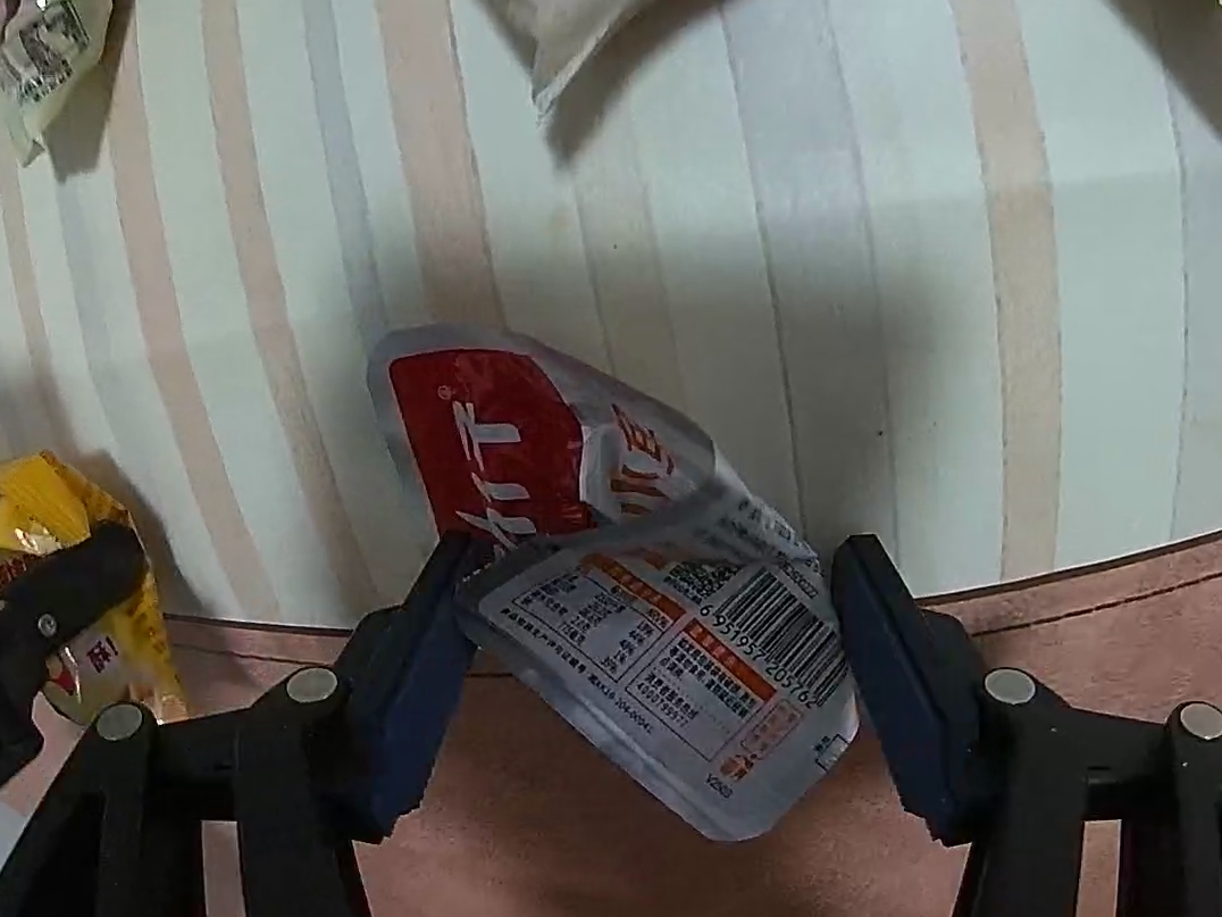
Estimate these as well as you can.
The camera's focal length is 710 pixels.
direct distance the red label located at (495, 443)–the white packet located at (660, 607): 40 mm
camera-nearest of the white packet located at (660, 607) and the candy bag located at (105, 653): the white packet
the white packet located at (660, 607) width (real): 47 mm
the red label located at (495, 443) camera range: 119 mm
